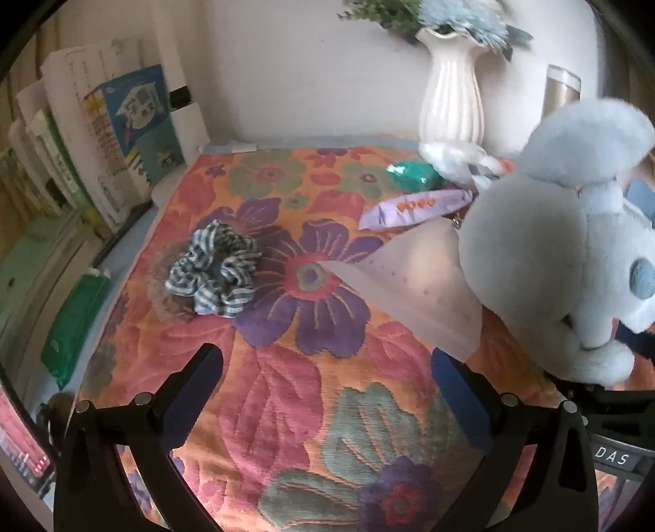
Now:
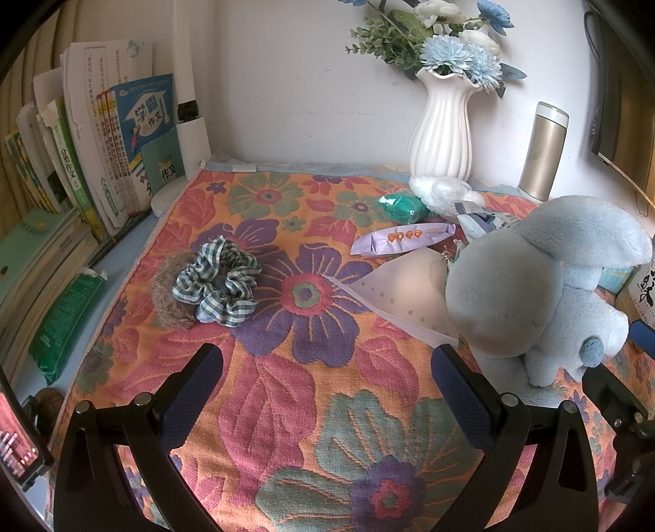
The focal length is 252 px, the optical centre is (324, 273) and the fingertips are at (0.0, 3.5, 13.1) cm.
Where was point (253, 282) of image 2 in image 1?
[251, 267]
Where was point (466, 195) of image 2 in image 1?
[481, 160]
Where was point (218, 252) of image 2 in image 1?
[211, 238]
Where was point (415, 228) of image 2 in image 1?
[427, 195]
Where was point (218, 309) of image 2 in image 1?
[213, 300]
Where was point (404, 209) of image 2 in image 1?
[415, 177]
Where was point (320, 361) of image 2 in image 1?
[327, 352]
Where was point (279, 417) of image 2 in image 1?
[283, 416]
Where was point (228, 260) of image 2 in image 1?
[225, 246]
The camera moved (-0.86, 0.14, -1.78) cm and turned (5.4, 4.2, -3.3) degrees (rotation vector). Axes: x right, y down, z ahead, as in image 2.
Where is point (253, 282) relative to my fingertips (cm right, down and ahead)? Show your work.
Same point in image 1: (251, 267)
Lens distortion: small
Without the rotation = (251, 267) rotated by (-5.4, -4.2, 3.3) degrees = (230, 286)
Parallax in x = 230 - 253 = -23 px
Pixels from centre = 230 - 324 = -94 px
Depth = (focal length × move right - pixels from centre × move ahead) / parallax = (252 × (-0.86) - (-94) × (-1.78)) / (-23) = (-216.72 - 167.32) / (-23) = -384.04 / (-23) = 16.7 cm
Right of the camera = (x - centre x) × depth / focal length = (253 - 324) × 16.7 / 252 = -4.7 cm
Down from the camera = (y - centre y) × depth / focal length = (282 - 273) × 16.7 / 252 = 0.6 cm
From the fingertips = (right, down, depth) - fingertips = (-4.7, 0.6, 16.7) - (0.0, 3.5, 13.1) = (-4.7, -2.9, 3.6) cm
If I closed now, would that point be between the fingertips? no
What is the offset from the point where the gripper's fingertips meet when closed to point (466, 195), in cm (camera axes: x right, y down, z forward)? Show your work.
Same point in image 1: (481, 160)
Lens distortion: too large to triangulate
Estimated depth ≈ 19.3 cm
Right of the camera ≈ 12.8 cm
Down from the camera ≈ -7.0 cm
From the fingertips = (right, down, depth) - fingertips = (12.8, -7.0, 19.3) - (0.0, 3.5, 13.1) = (12.8, -10.5, 6.2) cm
If I closed now, would that point be between the fingertips? no
